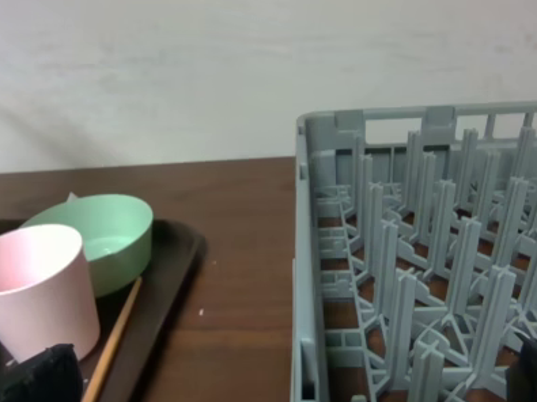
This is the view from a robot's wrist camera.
From the wrist camera view, how far is the pink cup from the fingertips? Tell me briefly.

approx 224 millimeters

From the wrist camera view, how far is the mint green bowl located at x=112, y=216 from the fingertips? Tell me briefly.

Something like 383 millimeters.

